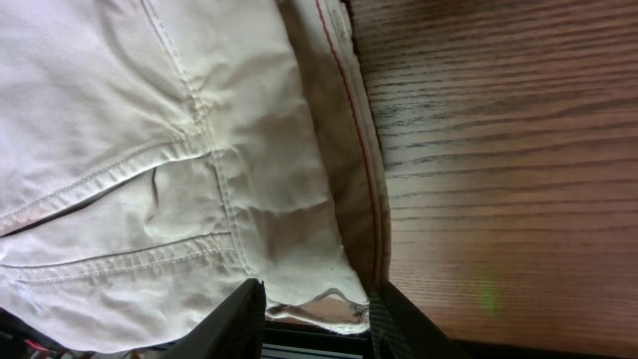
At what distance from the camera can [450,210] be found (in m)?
0.16

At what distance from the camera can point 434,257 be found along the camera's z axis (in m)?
0.19

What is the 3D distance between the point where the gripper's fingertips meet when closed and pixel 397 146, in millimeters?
77

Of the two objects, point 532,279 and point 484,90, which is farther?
point 532,279

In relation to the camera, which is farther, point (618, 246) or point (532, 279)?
point (532, 279)

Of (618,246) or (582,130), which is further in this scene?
(618,246)

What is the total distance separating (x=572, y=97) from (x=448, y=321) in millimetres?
175

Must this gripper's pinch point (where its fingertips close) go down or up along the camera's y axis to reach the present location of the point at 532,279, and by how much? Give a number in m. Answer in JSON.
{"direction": "down", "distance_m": 0.023}

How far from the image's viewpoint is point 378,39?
115mm

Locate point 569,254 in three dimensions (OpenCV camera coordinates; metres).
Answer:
(0.131, 0.040, 0.165)

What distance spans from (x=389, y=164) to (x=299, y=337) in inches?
7.05

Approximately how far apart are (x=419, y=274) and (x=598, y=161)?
0.358 feet

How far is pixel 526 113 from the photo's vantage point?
122 mm

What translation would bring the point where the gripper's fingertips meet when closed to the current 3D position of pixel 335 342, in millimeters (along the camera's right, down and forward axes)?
(16, 95, 159)

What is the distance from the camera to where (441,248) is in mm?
181

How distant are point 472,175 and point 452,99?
0.131 feet

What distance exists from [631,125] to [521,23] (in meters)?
0.06

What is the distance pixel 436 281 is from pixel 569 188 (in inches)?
3.67

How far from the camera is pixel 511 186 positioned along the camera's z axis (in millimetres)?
145

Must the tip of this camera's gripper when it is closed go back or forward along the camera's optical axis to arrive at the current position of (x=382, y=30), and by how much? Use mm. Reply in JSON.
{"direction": "forward", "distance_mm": 17}

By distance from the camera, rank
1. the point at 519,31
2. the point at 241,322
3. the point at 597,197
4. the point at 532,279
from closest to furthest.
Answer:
the point at 241,322, the point at 519,31, the point at 597,197, the point at 532,279

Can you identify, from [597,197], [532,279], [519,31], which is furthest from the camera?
[532,279]

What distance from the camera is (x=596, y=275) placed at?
0.17m

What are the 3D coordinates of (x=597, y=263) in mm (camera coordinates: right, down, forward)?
(146, 44, 165)

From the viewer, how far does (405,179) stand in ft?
0.50

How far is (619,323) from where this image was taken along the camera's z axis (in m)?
0.19

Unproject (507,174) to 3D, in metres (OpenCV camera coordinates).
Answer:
(0.084, -0.002, 0.141)
